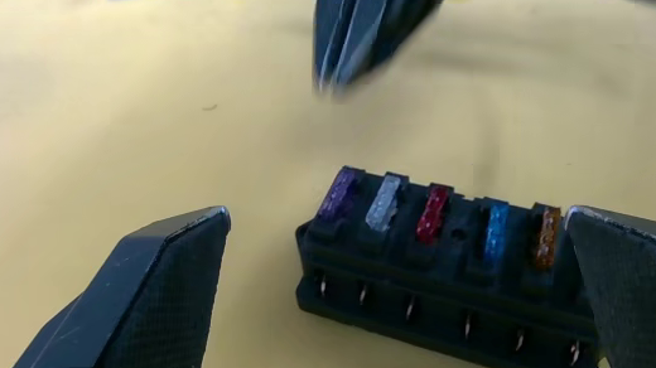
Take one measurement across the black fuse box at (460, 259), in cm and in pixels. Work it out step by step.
Physical size ~ 5.0 cm
Endpoints: (433, 350), (479, 198)
Apparent size = sqrt((479 - 433)**2 + (350 - 198)**2) = 159 px
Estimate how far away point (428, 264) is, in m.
0.144
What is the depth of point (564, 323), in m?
0.136
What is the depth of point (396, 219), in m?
0.157
